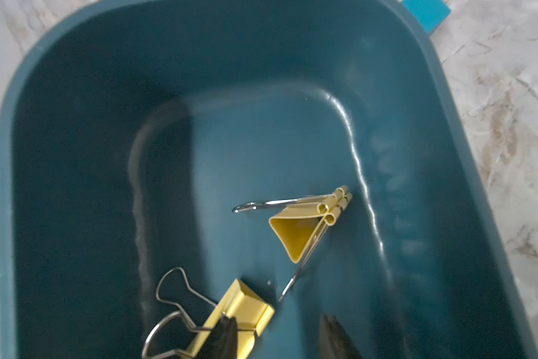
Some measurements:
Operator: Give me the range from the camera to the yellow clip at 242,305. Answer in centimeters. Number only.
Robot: 12.5
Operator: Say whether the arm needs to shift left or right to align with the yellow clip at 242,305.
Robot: left
